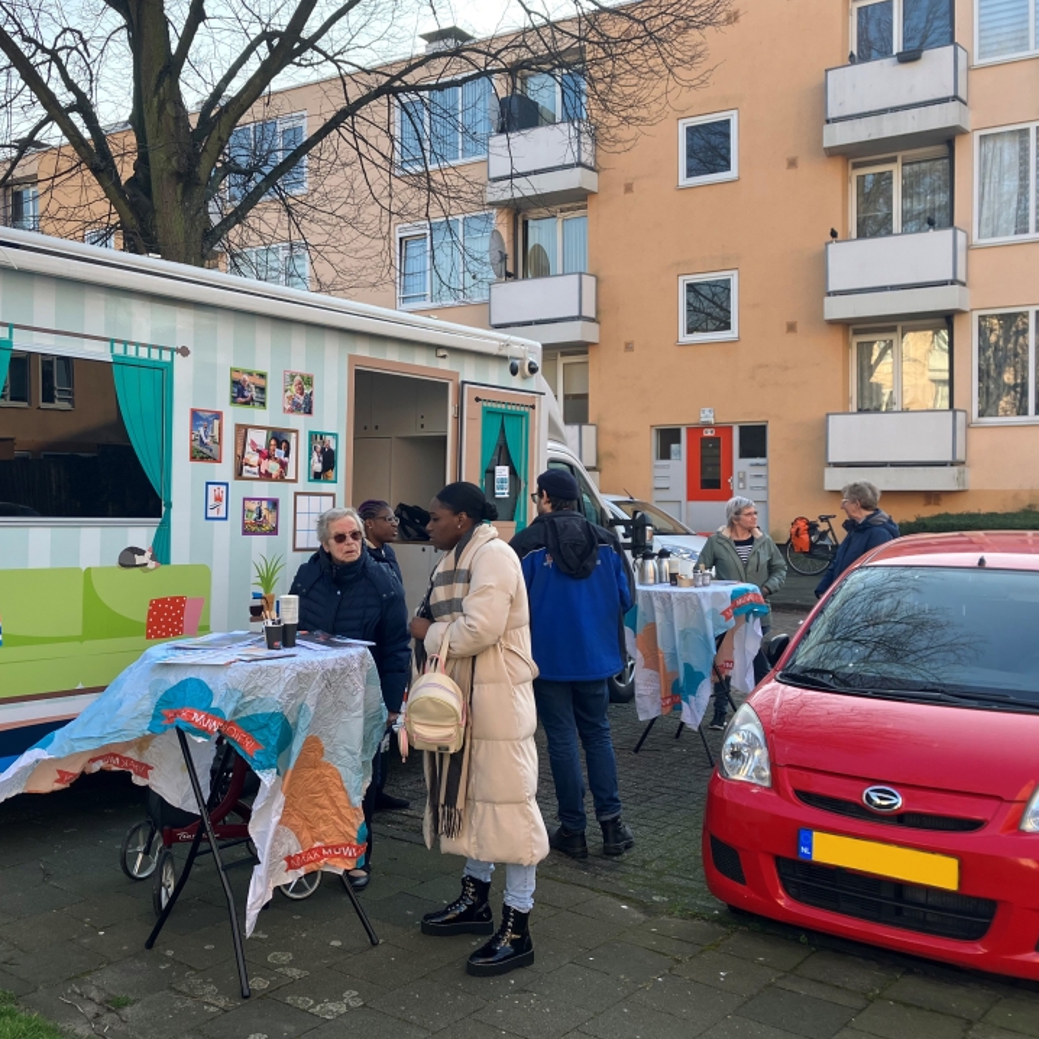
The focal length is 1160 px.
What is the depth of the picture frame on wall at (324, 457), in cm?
683.6
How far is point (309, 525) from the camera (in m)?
6.727
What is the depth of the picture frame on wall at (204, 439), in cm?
613.7
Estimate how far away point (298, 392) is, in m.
6.629
